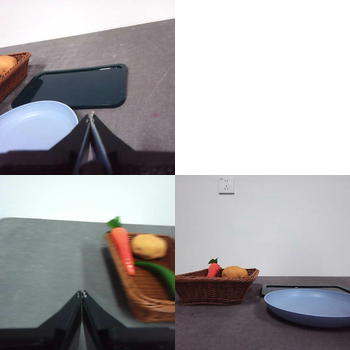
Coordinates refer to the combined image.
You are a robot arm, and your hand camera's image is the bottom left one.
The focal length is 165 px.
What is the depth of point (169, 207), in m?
0.77
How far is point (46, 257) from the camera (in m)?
0.44
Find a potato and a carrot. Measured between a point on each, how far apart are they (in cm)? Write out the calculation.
Potato: pixel (149, 246), depth ≈ 42.1 cm
Carrot: pixel (123, 247), depth ≈ 40.0 cm
Gap in the image plane ≈ 7.0 cm
Depth gap = 42.1 - 40.0 = 2.1 cm
Total distance = √(gap in the image plane² + depth gap²) = √(7.0² + 2.1²) = 7.3 cm
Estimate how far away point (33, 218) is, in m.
0.76
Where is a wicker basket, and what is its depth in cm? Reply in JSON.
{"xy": [144, 306], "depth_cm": 22.7}
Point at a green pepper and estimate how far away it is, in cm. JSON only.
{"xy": [166, 279], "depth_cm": 32.9}
